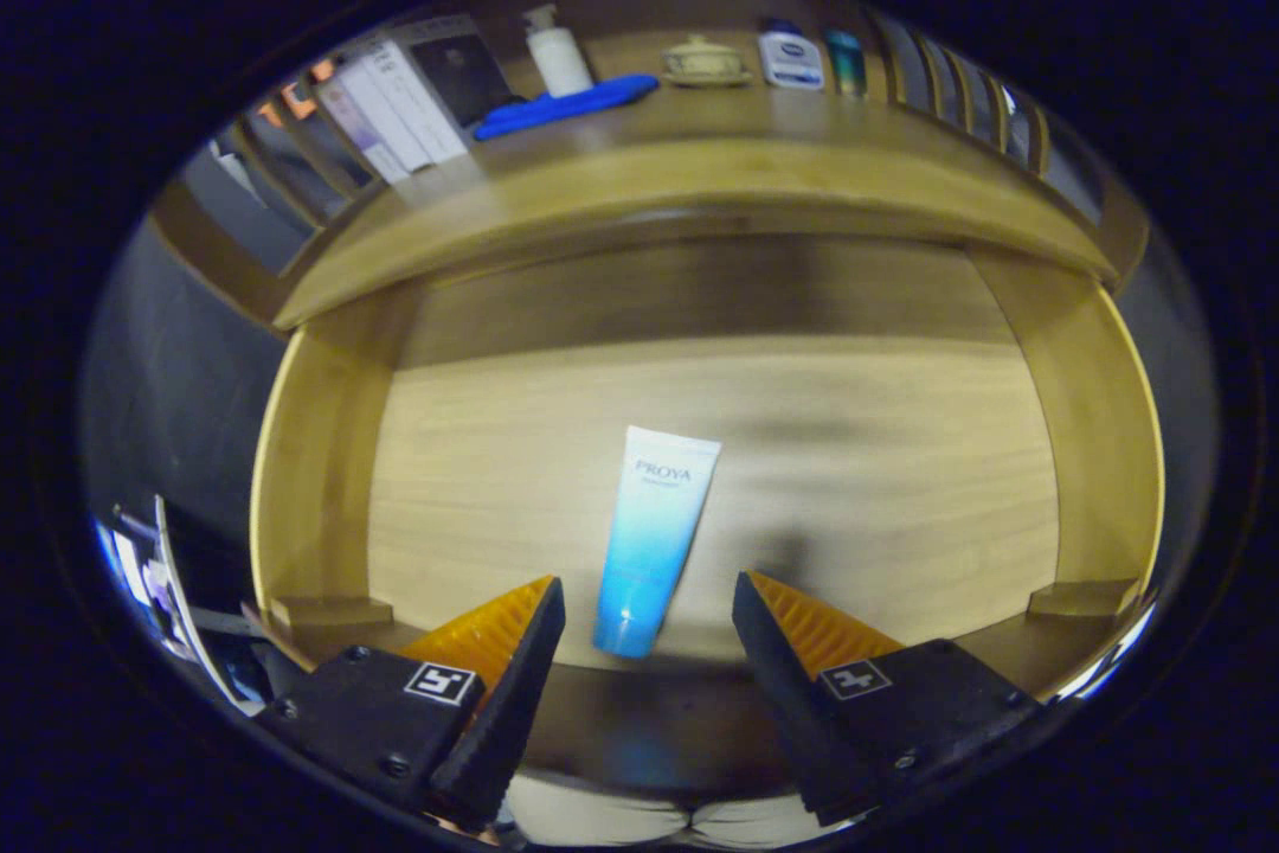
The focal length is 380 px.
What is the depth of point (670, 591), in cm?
18.9
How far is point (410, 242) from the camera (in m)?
0.137
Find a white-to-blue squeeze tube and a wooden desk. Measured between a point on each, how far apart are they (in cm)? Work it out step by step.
White-to-blue squeeze tube: pixel (653, 545), depth ≈ 19.5 cm
Wooden desk: pixel (736, 166), depth ≈ 11.4 cm
Offset across the image ≈ 19.4 cm
Depth offset = 19.5 - 11.4 = 8.1 cm
Total distance = sqrt(offset across the image^2 + depth offset^2) = sqrt(19.4^2 + 8.1^2) = 21.0 cm
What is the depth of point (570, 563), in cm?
20.4
